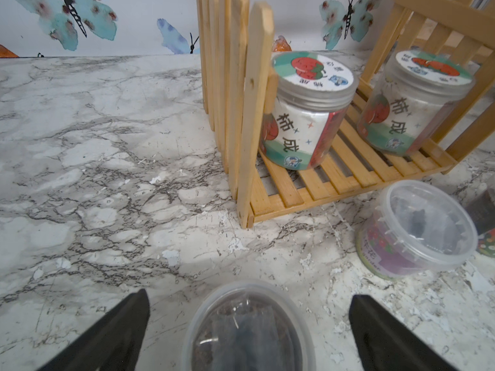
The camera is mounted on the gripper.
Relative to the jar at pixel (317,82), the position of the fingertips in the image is lower.
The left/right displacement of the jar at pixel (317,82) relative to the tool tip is 59 millimeters to the right.
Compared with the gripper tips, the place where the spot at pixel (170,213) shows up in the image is higher.
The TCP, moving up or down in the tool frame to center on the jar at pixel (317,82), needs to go 74 millimeters up.
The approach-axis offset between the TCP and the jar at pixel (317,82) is 139 millimeters.
